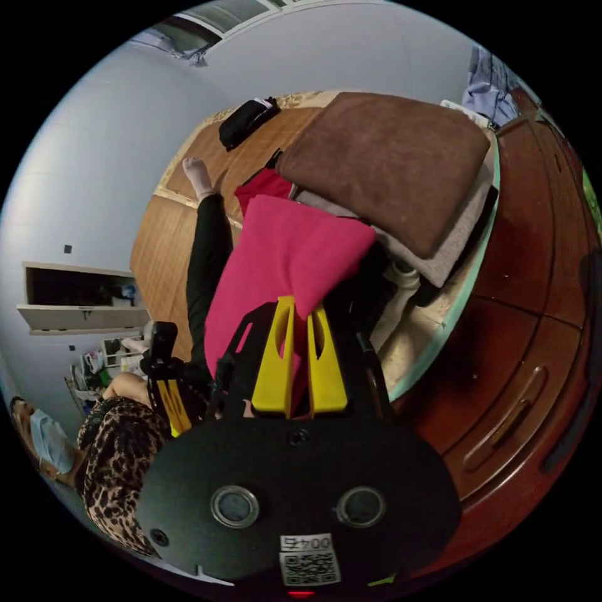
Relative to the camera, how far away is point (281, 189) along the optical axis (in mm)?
567

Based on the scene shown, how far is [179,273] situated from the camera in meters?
0.878
